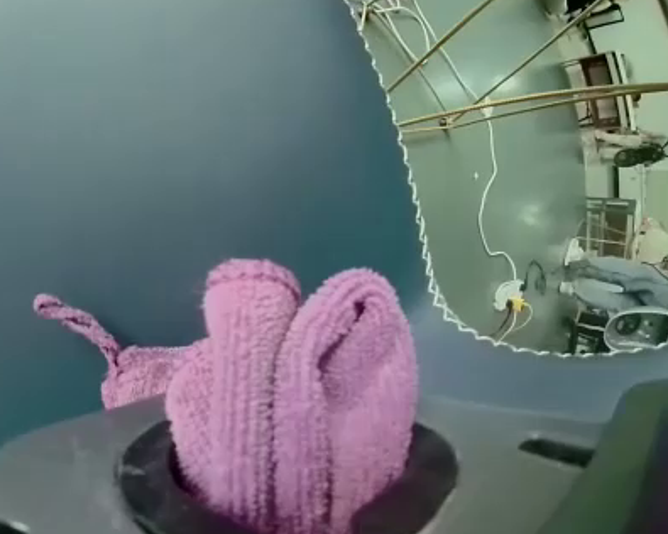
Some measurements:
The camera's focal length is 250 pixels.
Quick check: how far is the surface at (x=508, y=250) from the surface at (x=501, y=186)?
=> 299 millimetres
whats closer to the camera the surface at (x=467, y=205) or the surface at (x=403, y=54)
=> The surface at (x=403, y=54)
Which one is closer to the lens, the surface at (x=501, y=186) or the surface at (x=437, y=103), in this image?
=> The surface at (x=437, y=103)
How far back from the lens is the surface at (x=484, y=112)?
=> 851 millimetres
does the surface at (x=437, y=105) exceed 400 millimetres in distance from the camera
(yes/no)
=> Yes
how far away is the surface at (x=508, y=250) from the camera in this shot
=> 1114 millimetres
